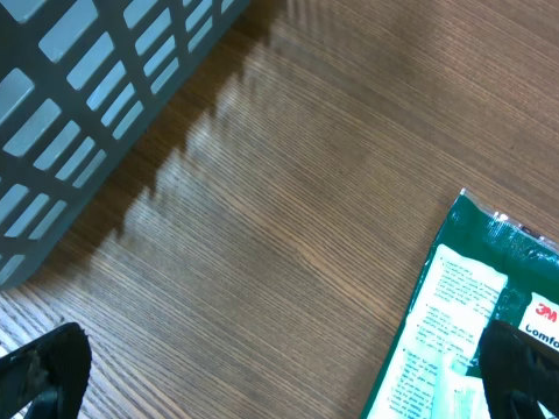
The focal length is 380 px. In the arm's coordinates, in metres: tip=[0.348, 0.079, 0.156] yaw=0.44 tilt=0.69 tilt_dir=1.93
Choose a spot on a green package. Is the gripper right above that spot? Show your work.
Green package: at (500, 274)
Spot straight below the gripper: (268, 314)
Gap right in the picture ≈ 0.162 m
Gap up in the picture ≈ 0.030 m
Picture right, in the arm's axes = (cos(yaw), sin(yaw)) = (cos(0.44), sin(0.44)) = (0.905, 0.426)
Picture up, in the arm's axes = (-sin(yaw), cos(yaw)) = (-0.426, 0.905)
Move = gap right × picture right + gap up × picture up = 0.162 × (0.905, 0.426) + 0.030 × (-0.426, 0.905) = (0.134, 0.096) m
Goal = tip + move = (0.348, 0.079) + (0.134, 0.096) = (0.482, 0.175) m
Distance to move = √(0.134² + 0.096²) = 0.165 m
Lined up (within 0.02 m)? 0.165 ≥ 0.02, so no
